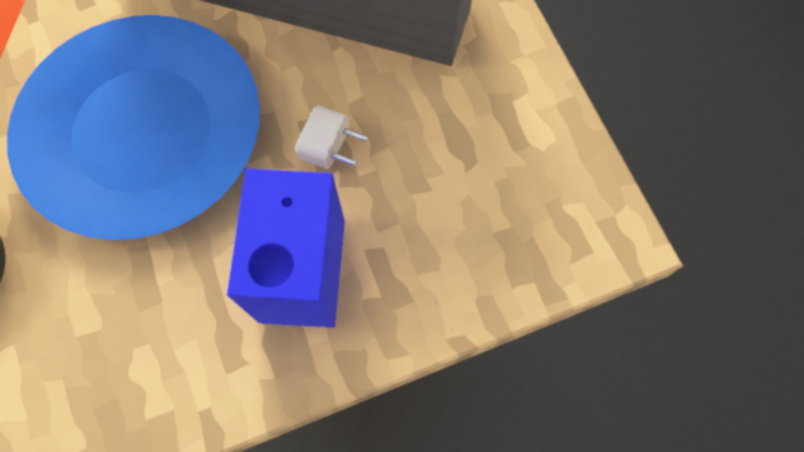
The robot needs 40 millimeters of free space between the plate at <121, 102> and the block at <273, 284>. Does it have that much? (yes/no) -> no
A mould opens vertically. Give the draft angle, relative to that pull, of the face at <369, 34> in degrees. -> 0°
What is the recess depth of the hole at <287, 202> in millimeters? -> 4 millimeters
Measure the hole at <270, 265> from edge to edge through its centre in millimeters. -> 23 millimeters
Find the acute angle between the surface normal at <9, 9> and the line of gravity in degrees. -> 38°
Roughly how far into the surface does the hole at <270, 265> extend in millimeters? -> 11 millimeters
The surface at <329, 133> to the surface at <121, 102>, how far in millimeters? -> 150 millimeters
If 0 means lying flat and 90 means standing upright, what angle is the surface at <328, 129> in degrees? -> 1°
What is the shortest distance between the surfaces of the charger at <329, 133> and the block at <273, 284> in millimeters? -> 33 millimeters
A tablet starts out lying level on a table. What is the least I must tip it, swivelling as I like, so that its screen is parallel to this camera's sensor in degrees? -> 19°
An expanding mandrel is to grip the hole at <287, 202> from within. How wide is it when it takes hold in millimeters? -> 6 millimeters
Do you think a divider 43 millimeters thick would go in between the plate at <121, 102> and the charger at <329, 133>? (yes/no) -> no
